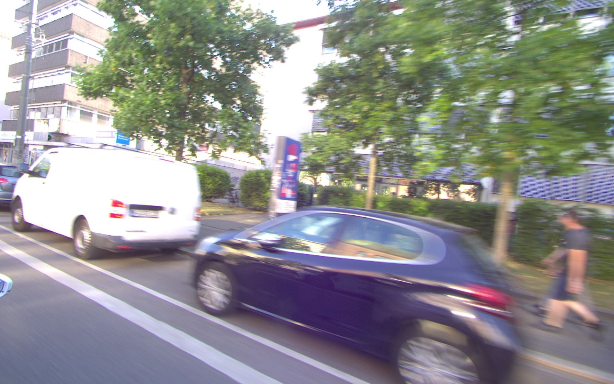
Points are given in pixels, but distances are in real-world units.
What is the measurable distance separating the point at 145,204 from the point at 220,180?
13038 millimetres

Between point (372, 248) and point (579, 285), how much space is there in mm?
2911

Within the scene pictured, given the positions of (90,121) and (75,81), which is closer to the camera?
(75,81)

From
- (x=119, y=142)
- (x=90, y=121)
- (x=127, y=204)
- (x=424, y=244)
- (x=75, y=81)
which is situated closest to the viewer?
(x=424, y=244)

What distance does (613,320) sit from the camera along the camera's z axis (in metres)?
5.37

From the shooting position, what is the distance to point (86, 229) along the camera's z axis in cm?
540

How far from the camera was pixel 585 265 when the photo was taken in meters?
4.26

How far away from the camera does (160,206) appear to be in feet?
18.6

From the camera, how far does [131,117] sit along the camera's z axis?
10.9 m

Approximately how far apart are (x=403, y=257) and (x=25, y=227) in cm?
790

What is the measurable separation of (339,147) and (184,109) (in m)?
6.88

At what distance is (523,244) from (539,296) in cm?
350

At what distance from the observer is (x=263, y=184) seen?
53.4 feet

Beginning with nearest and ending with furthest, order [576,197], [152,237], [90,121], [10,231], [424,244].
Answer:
[424,244], [152,237], [10,231], [576,197], [90,121]

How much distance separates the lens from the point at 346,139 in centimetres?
1133

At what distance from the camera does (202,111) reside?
43.5 ft

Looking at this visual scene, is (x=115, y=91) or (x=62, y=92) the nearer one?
(x=115, y=91)

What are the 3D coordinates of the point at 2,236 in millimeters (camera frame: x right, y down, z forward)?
(-6260, 694, 6447)

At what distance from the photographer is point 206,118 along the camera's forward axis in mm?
13262

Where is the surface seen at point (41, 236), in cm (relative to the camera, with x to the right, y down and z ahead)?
(-583, 76, 688)

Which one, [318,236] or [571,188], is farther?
[571,188]

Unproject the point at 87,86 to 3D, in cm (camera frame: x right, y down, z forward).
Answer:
(-827, -409, 1180)

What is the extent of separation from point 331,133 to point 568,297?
8946mm
